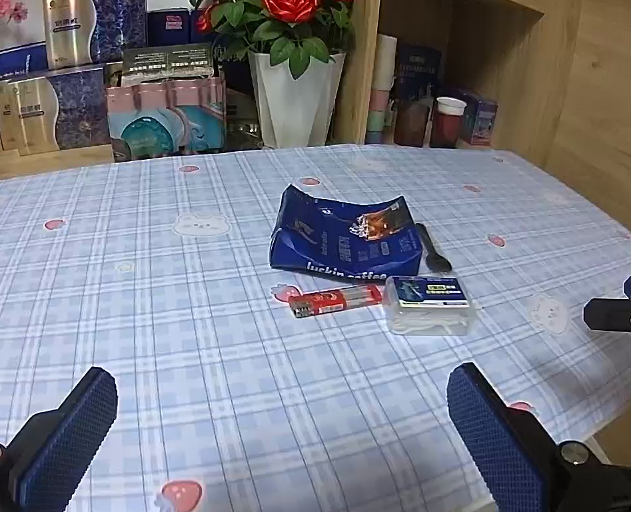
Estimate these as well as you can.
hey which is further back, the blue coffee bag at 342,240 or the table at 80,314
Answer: the blue coffee bag
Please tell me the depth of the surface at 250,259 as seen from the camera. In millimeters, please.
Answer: 418 millimeters
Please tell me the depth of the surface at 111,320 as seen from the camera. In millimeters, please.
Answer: 321 millimeters
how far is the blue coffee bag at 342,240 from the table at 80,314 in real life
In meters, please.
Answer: 0.272 meters
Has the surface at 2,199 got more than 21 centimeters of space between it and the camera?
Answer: yes
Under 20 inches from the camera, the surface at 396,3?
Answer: no
